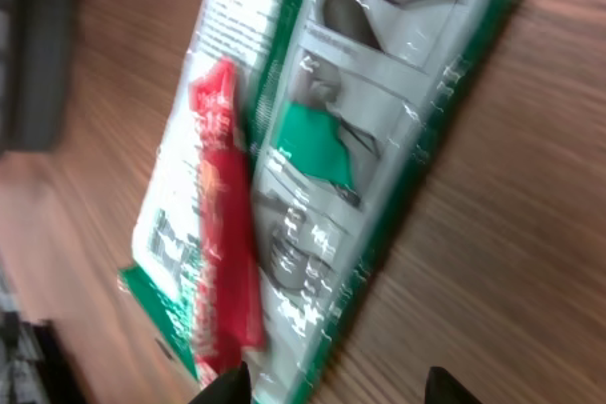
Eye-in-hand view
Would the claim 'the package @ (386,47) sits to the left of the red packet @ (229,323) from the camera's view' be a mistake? Yes.
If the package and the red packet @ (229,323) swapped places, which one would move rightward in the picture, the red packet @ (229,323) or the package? The red packet.
